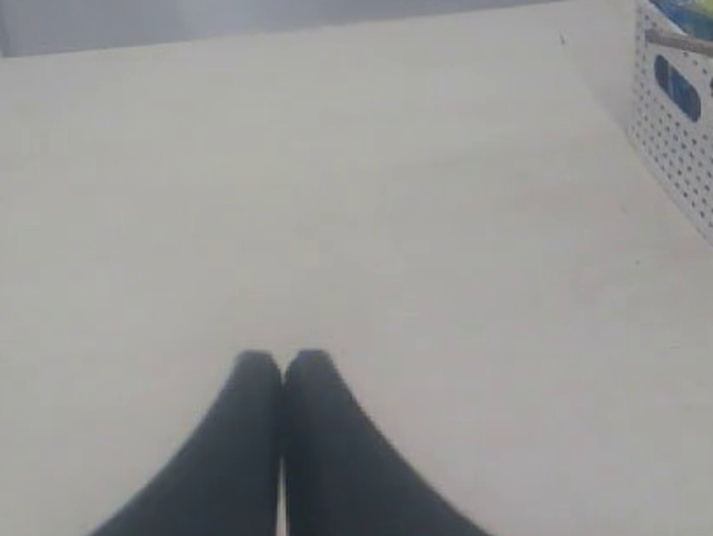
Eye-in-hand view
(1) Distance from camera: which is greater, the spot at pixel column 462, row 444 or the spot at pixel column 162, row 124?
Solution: The spot at pixel column 162, row 124
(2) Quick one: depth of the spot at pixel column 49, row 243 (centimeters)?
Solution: 46.4cm
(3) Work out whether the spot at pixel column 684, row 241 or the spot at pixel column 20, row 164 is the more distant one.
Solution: The spot at pixel column 20, row 164
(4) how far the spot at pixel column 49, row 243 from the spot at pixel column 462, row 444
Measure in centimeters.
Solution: 25.5cm
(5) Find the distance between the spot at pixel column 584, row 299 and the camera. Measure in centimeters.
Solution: 40.7cm
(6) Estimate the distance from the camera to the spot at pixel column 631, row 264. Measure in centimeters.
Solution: 42.3cm
